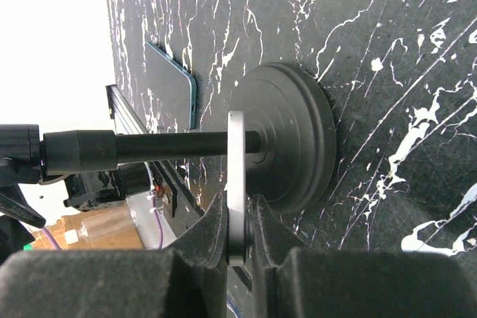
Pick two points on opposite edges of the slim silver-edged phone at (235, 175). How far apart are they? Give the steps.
Real span ≈ 6.7 cm
Edges: (235, 110), (236, 265)
Span in pixels = √((236 - 235)² + (265 - 110)²) = 155 px
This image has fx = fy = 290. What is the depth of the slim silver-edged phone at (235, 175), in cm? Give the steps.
Depth = focal length × real span / span in pixels = 290 × 6.7 / 155 = 12.5 cm
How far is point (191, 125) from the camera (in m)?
0.355
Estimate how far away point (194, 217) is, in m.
0.453
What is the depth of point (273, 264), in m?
0.061
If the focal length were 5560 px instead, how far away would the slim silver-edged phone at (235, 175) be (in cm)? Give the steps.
Depth = focal length × real span / span in pixels = 5560 × 6.7 / 155 = 240.3 cm
